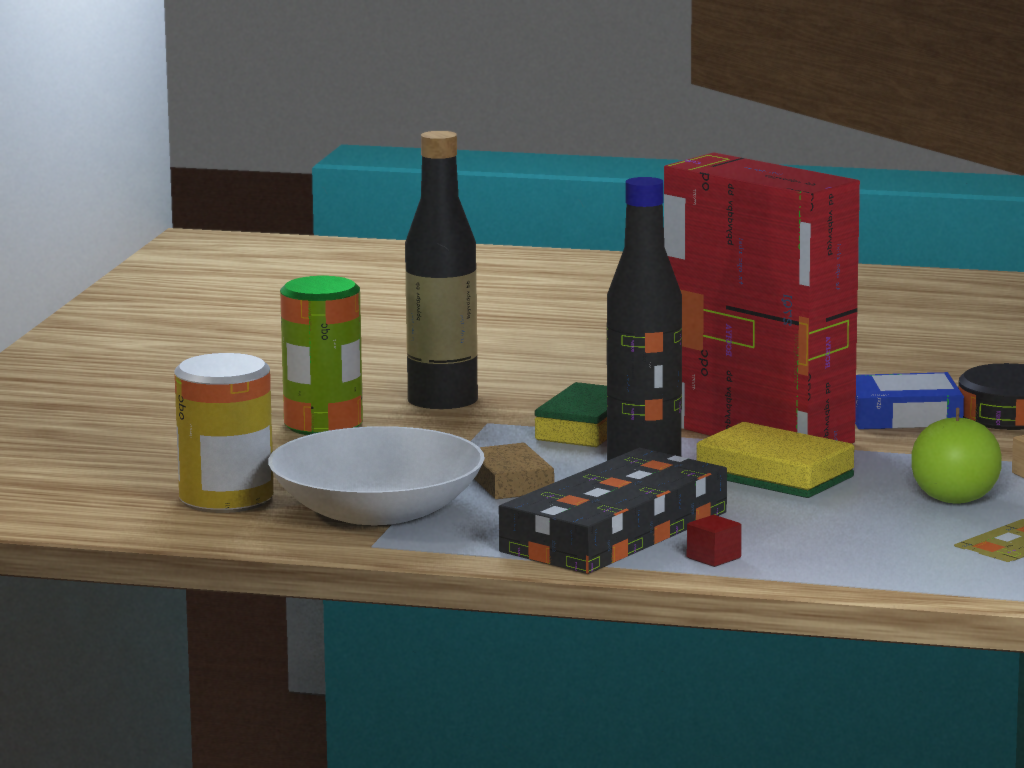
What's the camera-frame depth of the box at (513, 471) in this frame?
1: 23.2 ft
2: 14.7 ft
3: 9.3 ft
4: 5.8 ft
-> 3
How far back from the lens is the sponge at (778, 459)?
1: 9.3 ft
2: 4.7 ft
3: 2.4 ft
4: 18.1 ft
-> 1
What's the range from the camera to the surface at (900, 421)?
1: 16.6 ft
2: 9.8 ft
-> 2
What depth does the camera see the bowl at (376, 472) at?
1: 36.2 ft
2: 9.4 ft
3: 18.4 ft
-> 2
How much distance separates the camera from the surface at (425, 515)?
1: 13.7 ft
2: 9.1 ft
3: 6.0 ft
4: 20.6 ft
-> 2
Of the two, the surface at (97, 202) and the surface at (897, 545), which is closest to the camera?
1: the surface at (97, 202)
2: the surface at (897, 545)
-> 2
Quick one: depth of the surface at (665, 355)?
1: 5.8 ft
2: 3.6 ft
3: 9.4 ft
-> 3
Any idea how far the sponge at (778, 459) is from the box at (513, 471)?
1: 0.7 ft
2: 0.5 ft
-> 1
